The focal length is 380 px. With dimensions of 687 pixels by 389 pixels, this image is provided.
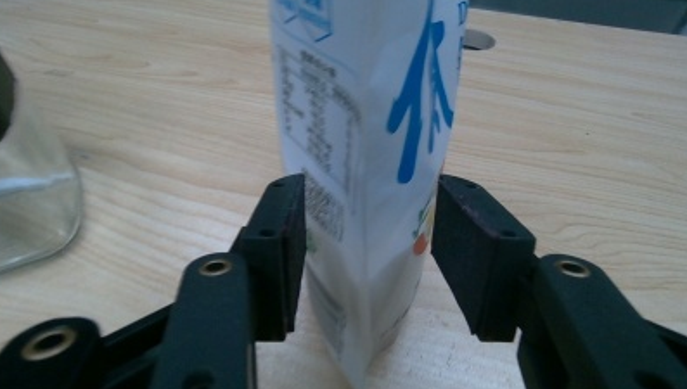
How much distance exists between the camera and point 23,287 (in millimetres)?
172

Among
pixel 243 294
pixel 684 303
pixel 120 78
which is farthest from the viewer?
pixel 120 78

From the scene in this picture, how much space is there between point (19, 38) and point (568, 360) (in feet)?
1.611

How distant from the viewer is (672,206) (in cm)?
21.2

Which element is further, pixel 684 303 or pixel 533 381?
pixel 684 303

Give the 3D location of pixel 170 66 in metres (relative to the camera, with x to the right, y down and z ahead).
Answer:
(-0.148, -0.110, 0.320)

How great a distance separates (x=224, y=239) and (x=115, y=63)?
0.235 m

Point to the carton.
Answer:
[364,158]

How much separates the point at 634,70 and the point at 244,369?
15.82 inches

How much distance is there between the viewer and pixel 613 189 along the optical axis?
221 millimetres

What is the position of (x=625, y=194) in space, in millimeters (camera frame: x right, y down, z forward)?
(164, 0, 219)

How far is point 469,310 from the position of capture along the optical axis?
0.274 ft

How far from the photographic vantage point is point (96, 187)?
218 mm

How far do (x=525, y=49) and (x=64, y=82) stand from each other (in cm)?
40.1

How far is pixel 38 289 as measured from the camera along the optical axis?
6.75 inches

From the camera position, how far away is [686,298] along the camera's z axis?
0.566 feet

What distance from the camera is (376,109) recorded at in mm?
77
